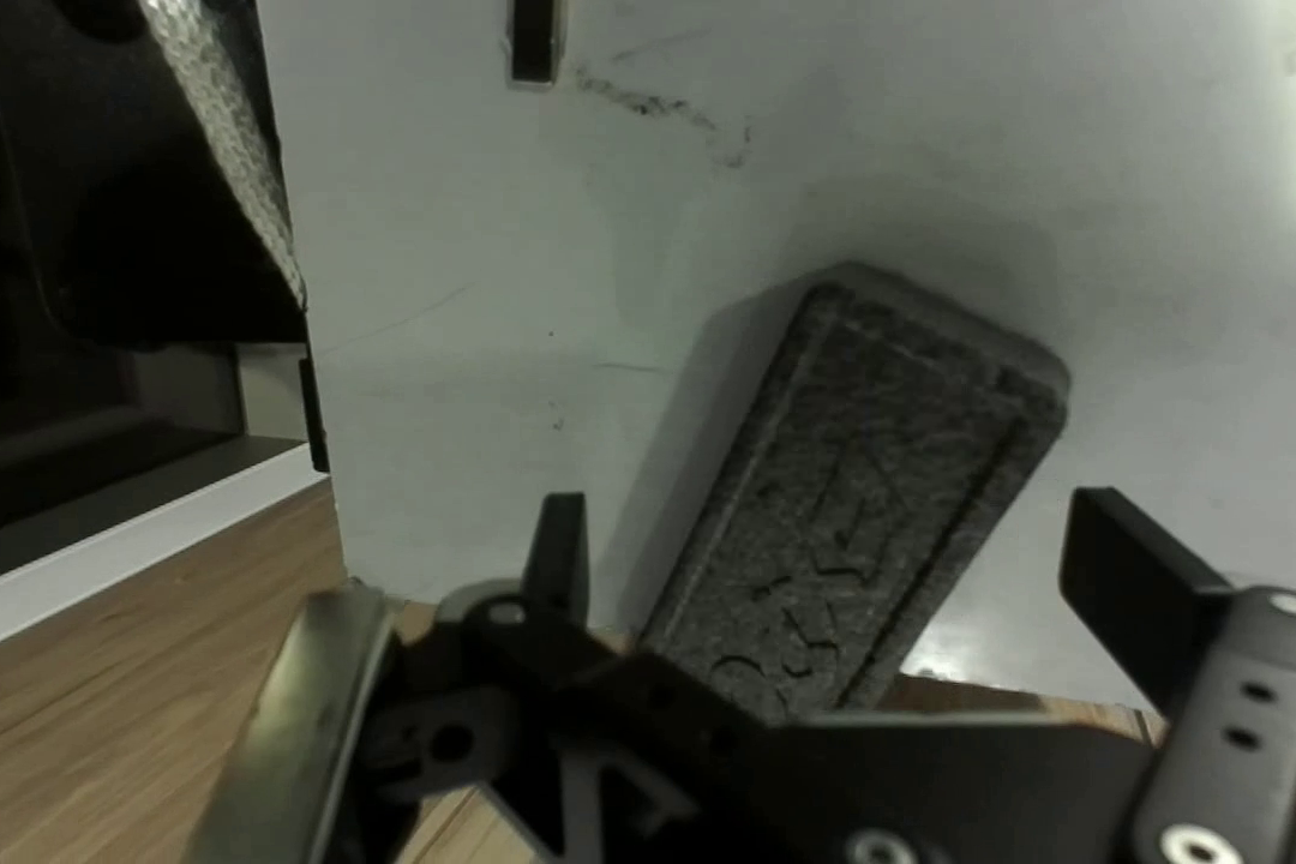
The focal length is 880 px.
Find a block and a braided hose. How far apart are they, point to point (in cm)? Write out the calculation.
Block: at (853, 480), depth: about 16.8 cm
Braided hose: at (227, 138), depth: about 23.3 cm
Offset across the image: about 17.5 cm
Depth offset = 23.3 - 16.8 = 6.5 cm
Total distance = sqrt(offset across the image^2 + depth offset^2) = sqrt(17.5^2 + 6.5^2) = 18.7 cm
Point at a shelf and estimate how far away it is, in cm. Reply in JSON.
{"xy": [445, 241], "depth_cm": 21.1}
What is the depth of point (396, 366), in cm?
22.5
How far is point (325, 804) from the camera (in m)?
0.082
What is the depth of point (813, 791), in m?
0.076
